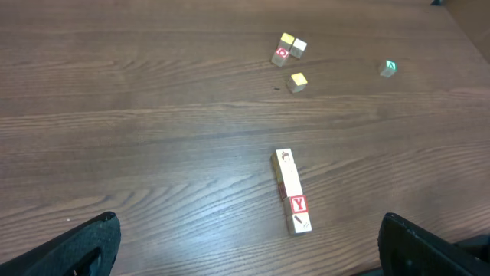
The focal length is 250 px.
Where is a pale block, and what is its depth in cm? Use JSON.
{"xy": [298, 222], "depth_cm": 41.9}
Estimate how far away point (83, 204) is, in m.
0.385
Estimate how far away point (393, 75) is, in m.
0.688
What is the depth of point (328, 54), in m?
0.666
